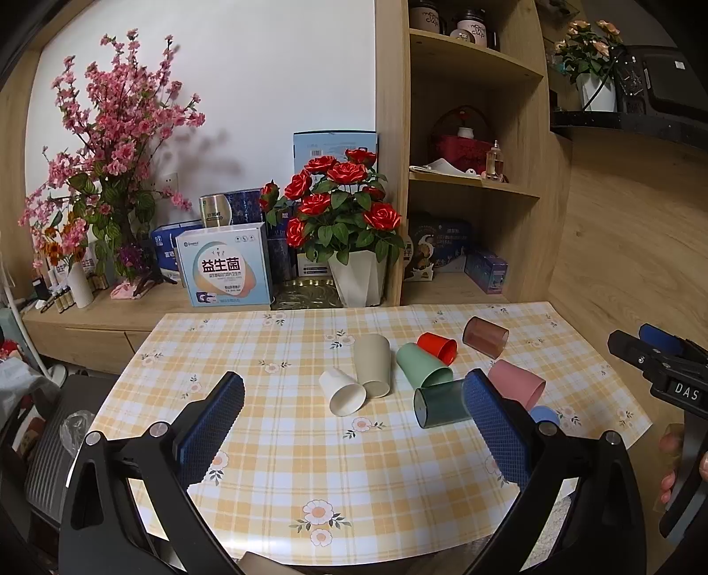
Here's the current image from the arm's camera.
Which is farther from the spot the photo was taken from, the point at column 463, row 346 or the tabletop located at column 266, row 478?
The point at column 463, row 346
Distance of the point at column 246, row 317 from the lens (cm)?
68.3 centimetres
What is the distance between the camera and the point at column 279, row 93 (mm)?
740 millimetres
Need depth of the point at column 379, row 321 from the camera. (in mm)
674 millimetres
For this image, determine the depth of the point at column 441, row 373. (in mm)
443 millimetres
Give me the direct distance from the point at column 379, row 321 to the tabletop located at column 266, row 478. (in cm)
45.5 centimetres
